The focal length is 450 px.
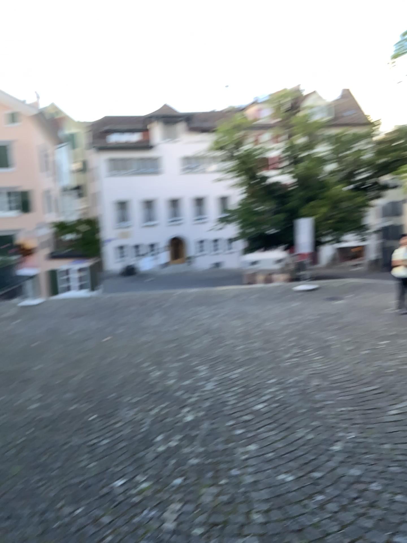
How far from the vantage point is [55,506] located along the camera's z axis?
245 centimetres

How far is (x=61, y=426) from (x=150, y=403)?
794 millimetres

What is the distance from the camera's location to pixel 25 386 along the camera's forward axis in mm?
4898

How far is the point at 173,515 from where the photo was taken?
2273mm

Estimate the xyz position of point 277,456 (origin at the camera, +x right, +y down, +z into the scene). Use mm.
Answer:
(473, 1198, 2857)

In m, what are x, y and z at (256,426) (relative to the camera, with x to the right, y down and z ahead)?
(0.40, 1.19, 3.37)

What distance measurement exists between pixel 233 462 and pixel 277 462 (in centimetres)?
27

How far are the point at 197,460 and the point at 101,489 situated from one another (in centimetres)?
61

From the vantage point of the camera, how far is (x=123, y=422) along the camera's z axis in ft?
12.0

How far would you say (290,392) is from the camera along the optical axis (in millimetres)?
4129

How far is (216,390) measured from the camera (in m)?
4.35

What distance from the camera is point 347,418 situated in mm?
3434

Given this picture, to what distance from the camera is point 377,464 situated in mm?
2668

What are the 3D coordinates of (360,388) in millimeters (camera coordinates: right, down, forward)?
(1431, 1111, 4117)

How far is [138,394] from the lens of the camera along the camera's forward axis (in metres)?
4.35
